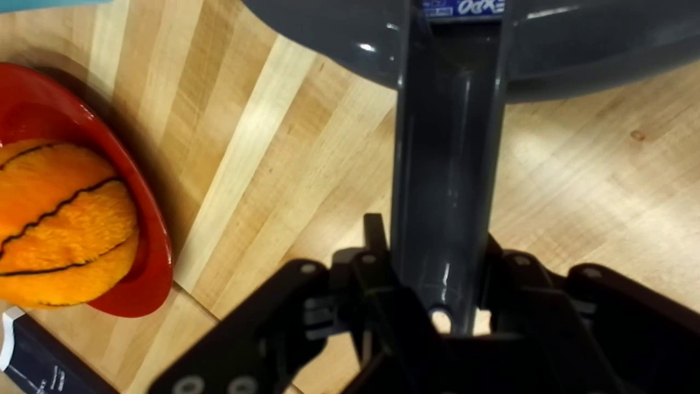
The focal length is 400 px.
Prompt: What's the 3D distance the red plate located at 158,279 to the orange plush ball located at 71,219?
Response: ~10.1 cm

Prompt: Please report the distance between the lens and the orange plush ball located at 71,219.
Response: ~28.9 cm

Prompt: What is the depth value of the surface at 313,90?
Response: ~24.0 cm

Prompt: From where the camera sits, does the red plate located at 158,279 lie nearer than the surface at 285,97? Reply YES or NO.
Response: NO

Prompt: Depth estimate for the surface at 173,156, please.
Response: ~31.4 cm

Prompt: Let me know the depth of the surface at 127,254.
Response: ~33.2 cm

Prompt: Give me the range from the camera to the surface at 33,277.
Response: ~28.6 cm

Prompt: How much distance separates the camera from the surface at 211,125?
Response: ~28.5 cm

